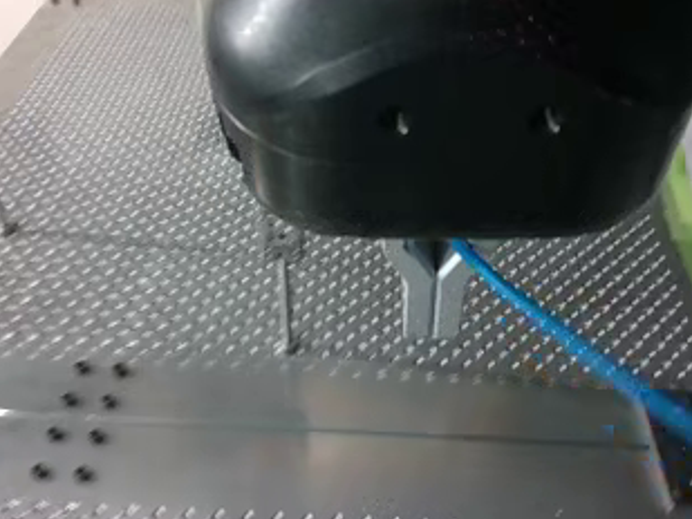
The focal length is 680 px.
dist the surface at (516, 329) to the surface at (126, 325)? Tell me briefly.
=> Straight line: 33.4 centimeters.
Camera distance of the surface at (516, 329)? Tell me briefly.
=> Around 59.0 centimeters.
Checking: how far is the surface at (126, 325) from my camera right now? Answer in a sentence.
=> Its depth is about 58.4 centimeters.
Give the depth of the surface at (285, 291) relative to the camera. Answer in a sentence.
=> The depth is 52.7 centimeters.
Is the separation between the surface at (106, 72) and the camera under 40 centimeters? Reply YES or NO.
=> NO
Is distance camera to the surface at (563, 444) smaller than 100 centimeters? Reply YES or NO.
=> YES
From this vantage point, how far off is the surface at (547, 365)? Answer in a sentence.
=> It's roughly 56.2 centimeters from the lens.
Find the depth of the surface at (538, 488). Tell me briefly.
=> Looks like 48.2 centimeters.
